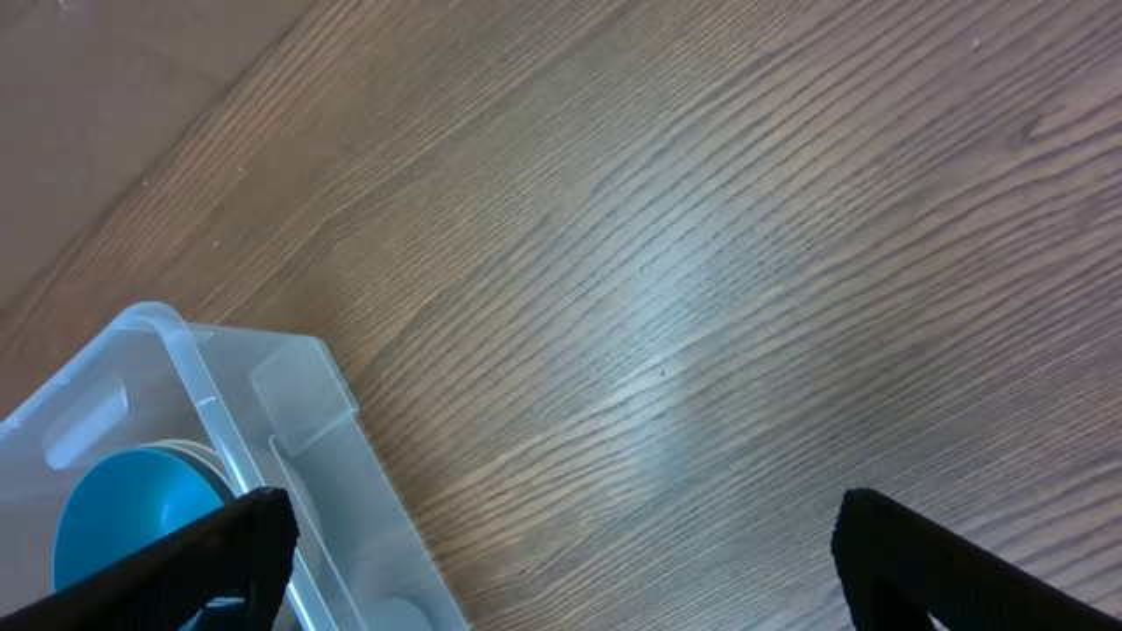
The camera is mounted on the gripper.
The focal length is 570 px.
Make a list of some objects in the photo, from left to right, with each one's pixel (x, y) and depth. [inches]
1. blue cup: [130, 500], 15.7 in
2. clear plastic bin: [276, 409], 16.9 in

